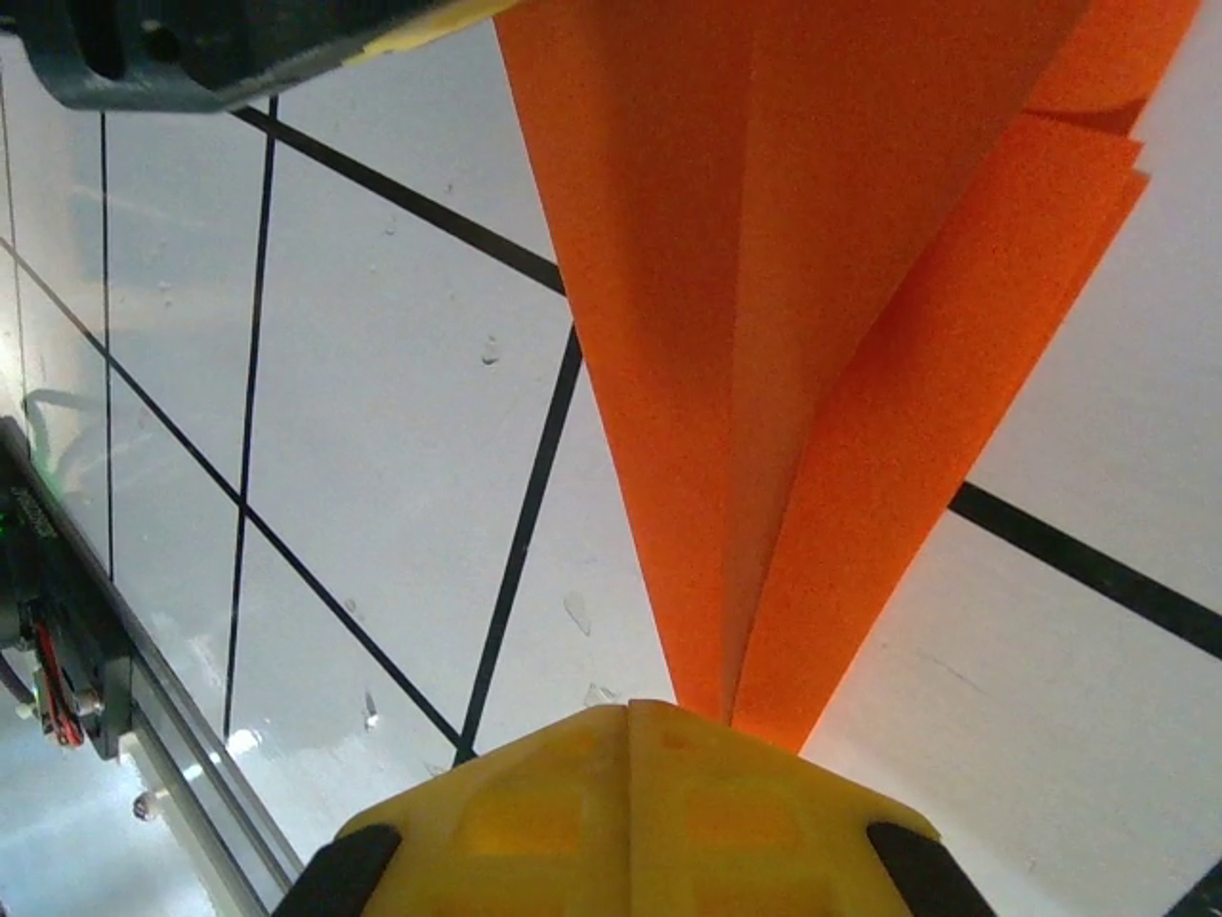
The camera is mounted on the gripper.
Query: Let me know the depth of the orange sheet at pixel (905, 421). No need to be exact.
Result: That's 8 cm.
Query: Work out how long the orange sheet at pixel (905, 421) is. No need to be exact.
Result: My estimate is 8 cm.
